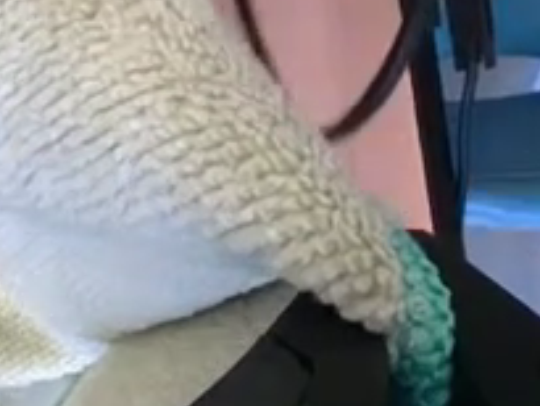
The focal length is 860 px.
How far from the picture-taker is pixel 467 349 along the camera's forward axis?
0.244ft

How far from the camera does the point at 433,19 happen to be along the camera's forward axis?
0.425 metres

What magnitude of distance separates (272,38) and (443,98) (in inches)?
4.54

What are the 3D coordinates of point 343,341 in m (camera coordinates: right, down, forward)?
(0.006, 0.012, 0.074)

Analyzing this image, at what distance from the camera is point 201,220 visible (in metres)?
0.110

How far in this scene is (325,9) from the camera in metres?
0.393

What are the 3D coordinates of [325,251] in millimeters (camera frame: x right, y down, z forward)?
(6, 5, 98)

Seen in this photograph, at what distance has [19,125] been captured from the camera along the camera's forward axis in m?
0.124

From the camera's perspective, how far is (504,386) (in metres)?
0.067

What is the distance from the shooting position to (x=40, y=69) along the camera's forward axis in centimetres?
12.3

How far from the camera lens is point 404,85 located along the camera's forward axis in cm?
42.5

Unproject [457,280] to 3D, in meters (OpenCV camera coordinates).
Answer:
(0.019, 0.008, 0.088)

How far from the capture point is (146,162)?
11.3cm
